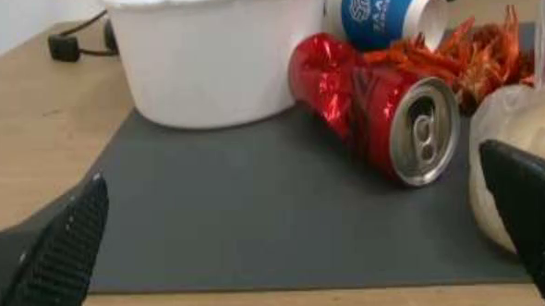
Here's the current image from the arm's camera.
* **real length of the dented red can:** 5.2 inches.
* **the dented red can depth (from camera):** 10.5 inches.
